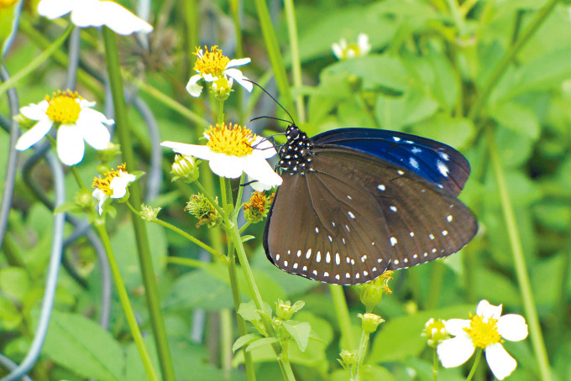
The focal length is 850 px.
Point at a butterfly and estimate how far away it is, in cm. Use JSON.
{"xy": [366, 204], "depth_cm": 26.3}
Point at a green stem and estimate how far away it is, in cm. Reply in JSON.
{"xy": [181, 233], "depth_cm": 19.6}
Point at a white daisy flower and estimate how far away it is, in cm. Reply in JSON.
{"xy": [234, 154], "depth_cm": 20.6}
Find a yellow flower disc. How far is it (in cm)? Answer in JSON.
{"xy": [64, 107], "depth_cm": 20.3}
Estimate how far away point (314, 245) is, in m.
0.243
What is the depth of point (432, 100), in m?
0.295
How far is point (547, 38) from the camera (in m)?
0.350
